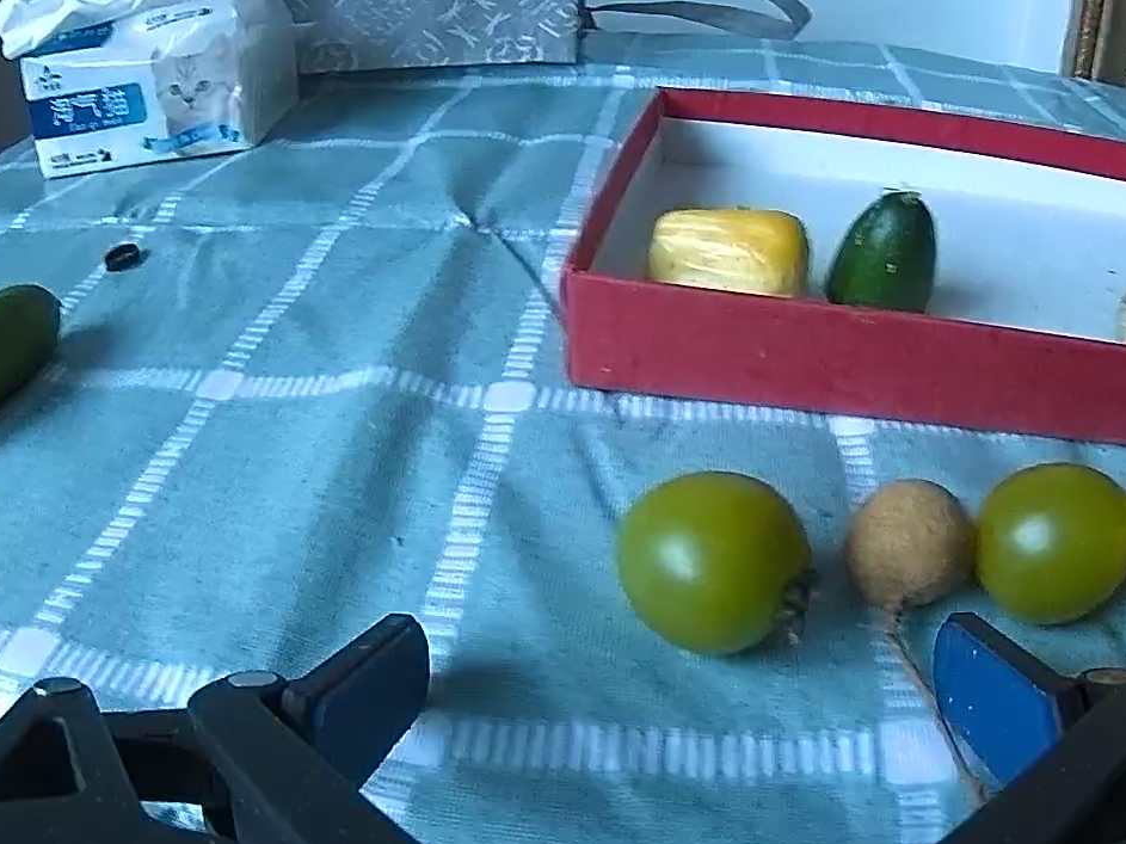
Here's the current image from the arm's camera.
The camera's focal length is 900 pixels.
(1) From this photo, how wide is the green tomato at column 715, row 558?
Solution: 0.034 meters
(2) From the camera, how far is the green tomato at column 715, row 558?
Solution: 0.154 meters
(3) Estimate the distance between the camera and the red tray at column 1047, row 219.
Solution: 0.353 meters
